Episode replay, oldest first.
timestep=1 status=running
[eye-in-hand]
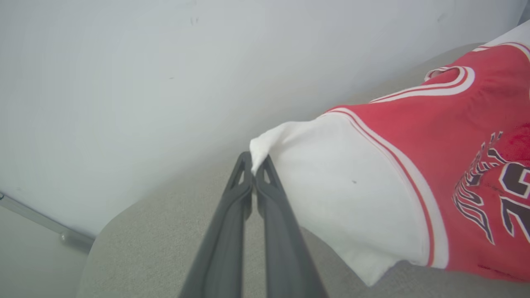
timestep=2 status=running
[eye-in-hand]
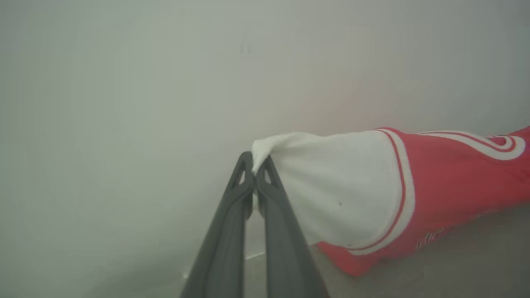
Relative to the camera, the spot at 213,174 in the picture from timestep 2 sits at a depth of 14.4 inches.
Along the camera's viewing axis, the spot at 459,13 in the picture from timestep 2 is 12.7 inches out.
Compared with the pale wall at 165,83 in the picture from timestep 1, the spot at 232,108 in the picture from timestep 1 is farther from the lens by 3.4 inches.
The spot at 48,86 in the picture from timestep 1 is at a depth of 15.9 inches.
